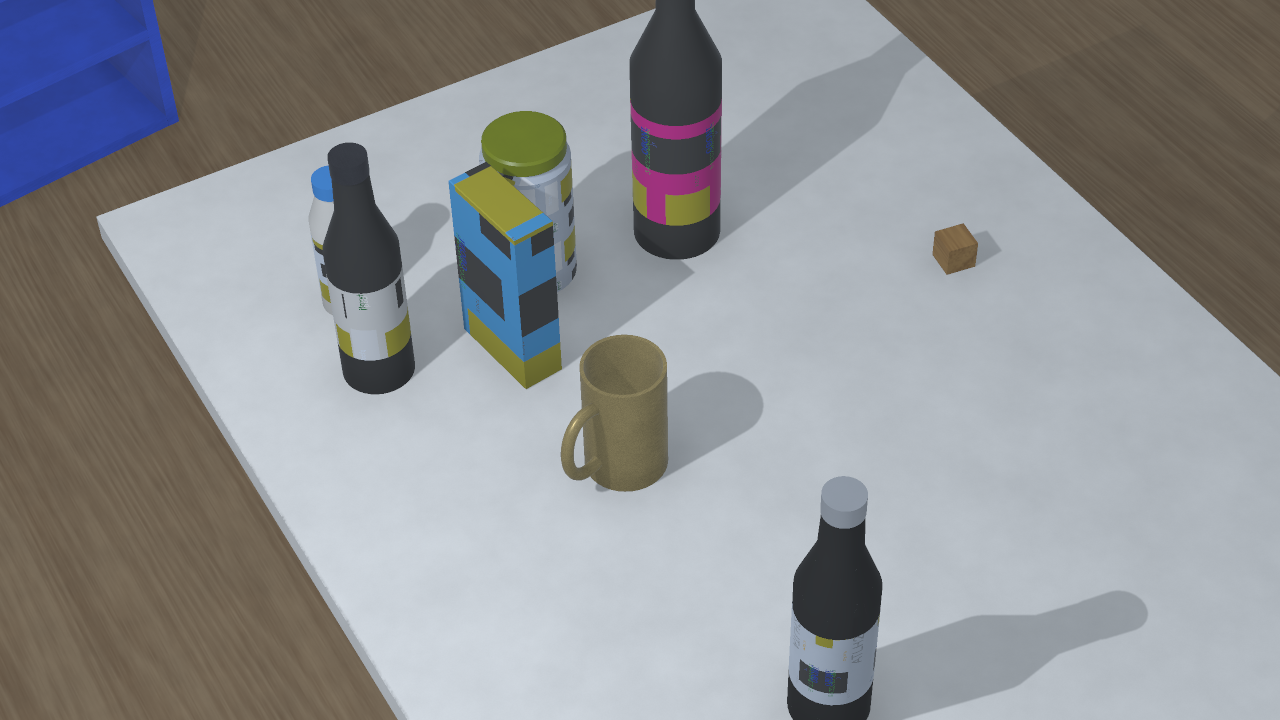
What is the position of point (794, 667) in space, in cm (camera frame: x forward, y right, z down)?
(152.8, 10.7, 21.4)

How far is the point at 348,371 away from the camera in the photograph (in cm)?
179.2

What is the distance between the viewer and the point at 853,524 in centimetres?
141.4

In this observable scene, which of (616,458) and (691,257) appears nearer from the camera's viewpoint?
(616,458)

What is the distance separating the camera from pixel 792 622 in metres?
1.503

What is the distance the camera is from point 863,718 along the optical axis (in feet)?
5.120

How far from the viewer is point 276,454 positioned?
5.758ft

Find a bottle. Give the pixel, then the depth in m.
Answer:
(365, 280), 1.706 m

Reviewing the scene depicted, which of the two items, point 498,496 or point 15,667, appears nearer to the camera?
point 498,496

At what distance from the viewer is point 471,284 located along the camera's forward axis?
1.789 m

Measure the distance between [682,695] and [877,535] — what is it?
0.211 meters

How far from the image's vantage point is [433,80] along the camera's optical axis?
10.564ft

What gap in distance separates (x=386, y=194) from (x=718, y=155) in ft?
1.041

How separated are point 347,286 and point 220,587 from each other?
3.139 feet

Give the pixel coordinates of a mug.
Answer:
[620, 421]

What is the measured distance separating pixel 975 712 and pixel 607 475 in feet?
1.118

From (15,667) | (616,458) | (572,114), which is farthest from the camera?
(15,667)

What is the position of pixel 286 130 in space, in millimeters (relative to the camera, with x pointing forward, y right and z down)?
(3147, -506, -328)

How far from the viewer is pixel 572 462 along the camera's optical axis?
1669mm
